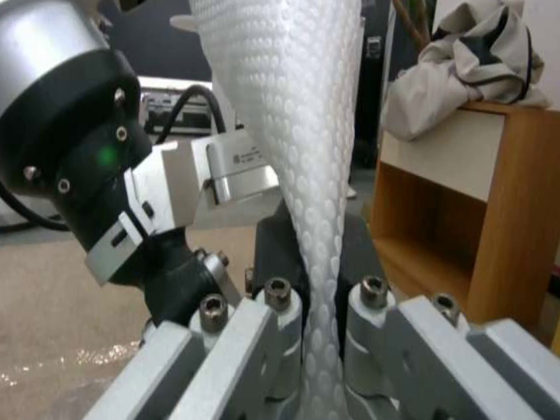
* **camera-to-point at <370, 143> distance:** 224 cm
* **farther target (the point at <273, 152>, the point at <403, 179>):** the point at <403, 179>
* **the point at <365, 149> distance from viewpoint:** 223 cm
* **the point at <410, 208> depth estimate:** 113 cm
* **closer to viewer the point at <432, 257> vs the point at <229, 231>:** the point at <432, 257>
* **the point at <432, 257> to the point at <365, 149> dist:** 128 cm
